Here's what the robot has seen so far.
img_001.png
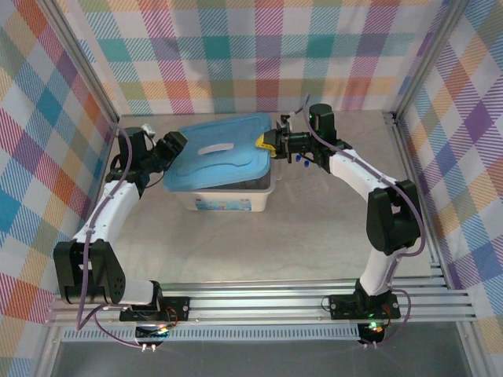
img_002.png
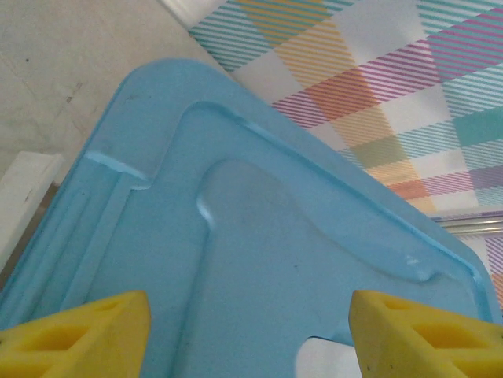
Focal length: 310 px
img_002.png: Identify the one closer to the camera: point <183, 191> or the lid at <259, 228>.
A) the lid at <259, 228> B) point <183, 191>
B)
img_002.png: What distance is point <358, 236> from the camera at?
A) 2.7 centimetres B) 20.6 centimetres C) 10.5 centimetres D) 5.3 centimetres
B)
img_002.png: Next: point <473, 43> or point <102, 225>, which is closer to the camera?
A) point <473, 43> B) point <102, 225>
B)
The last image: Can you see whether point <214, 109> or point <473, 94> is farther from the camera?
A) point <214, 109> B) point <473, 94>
B)
